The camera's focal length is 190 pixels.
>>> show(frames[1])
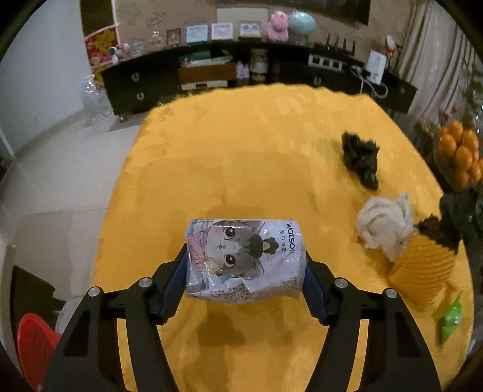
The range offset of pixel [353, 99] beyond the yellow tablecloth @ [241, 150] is 5.9 inches.
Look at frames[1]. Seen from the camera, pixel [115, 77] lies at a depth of 29.9 inches.
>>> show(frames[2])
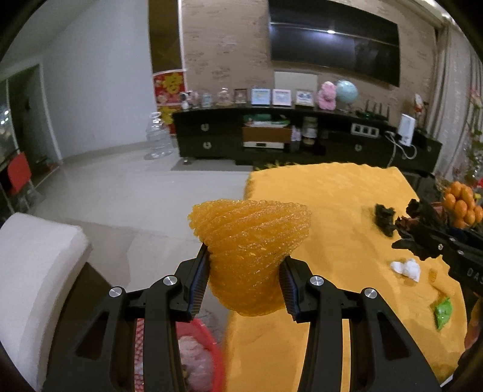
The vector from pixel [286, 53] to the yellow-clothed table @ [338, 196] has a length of 51.1 inches.
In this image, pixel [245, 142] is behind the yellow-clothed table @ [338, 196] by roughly 35.7 inches.
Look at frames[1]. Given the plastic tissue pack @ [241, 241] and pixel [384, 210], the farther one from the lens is pixel [384, 210].
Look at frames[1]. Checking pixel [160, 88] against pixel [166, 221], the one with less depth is pixel [166, 221].
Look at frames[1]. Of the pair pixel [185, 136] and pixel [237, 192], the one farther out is pixel [185, 136].
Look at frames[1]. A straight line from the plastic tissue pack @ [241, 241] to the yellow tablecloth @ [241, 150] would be 5.8 inches long.
